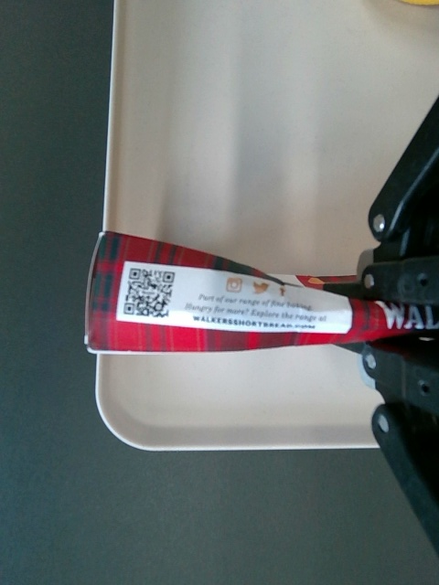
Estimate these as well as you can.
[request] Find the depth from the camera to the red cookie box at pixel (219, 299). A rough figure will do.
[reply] 108 mm
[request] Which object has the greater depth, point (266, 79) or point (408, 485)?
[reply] point (266, 79)
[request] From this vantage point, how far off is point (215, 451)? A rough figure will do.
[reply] 214 mm
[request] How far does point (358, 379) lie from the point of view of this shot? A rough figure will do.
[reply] 222 mm
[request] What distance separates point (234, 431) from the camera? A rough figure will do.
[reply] 213 mm
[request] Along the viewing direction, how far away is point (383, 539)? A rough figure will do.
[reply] 215 mm
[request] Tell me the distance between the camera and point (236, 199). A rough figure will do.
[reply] 230 mm
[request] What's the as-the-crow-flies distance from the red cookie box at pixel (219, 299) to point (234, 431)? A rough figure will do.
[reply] 134 mm
